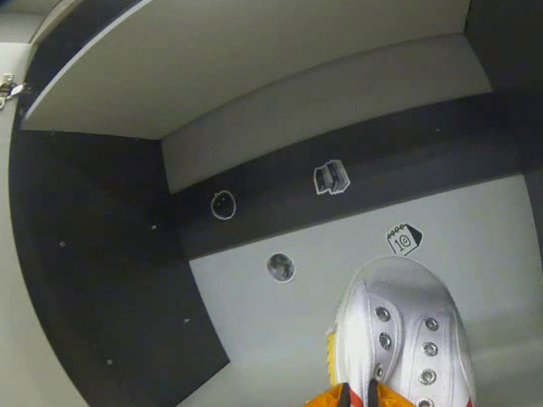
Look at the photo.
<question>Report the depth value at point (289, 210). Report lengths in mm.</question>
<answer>395 mm</answer>
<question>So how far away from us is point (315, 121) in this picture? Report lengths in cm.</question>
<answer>37.8 cm</answer>
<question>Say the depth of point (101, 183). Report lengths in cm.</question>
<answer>37.6 cm</answer>
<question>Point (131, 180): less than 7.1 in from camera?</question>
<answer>nope</answer>
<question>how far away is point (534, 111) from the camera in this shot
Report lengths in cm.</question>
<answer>19.7 cm</answer>
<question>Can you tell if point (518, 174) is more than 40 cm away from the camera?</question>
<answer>nope</answer>
